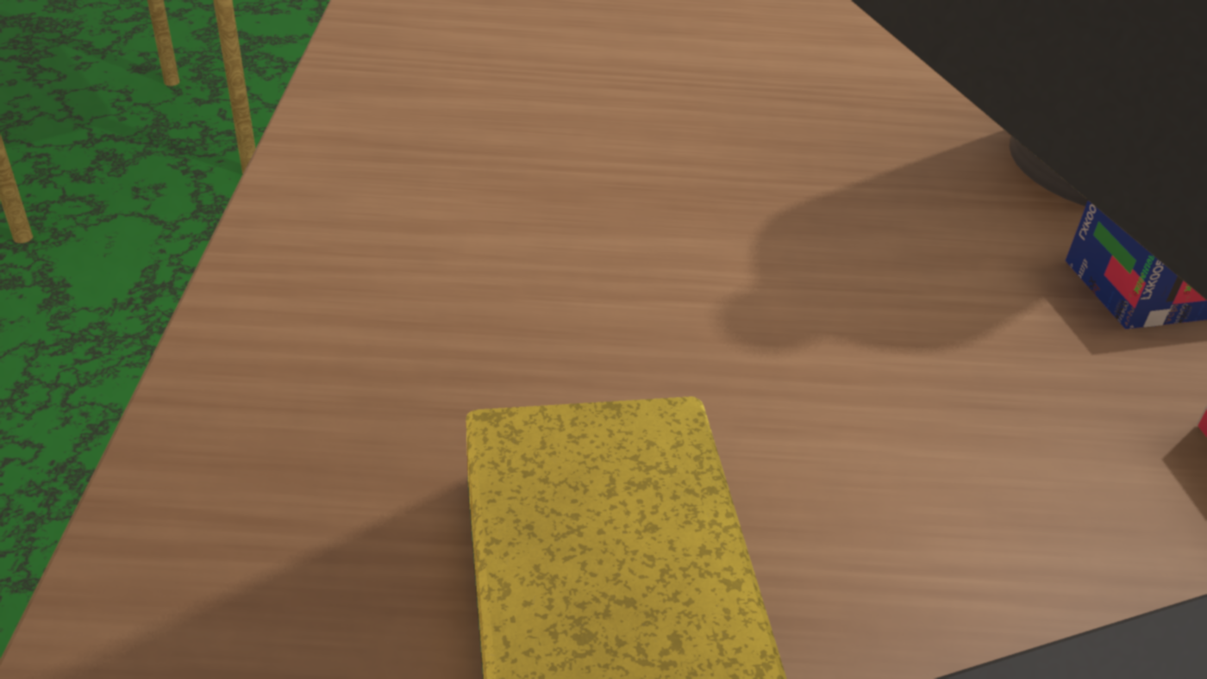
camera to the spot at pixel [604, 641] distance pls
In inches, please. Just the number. 11.1
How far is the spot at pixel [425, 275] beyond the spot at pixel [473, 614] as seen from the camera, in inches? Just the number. 4.6
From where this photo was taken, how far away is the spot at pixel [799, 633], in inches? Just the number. 12.8
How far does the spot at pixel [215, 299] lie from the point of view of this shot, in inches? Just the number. 16.6
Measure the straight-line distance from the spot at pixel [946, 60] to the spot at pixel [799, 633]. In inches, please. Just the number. 6.3
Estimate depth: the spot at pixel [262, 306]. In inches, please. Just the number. 16.6
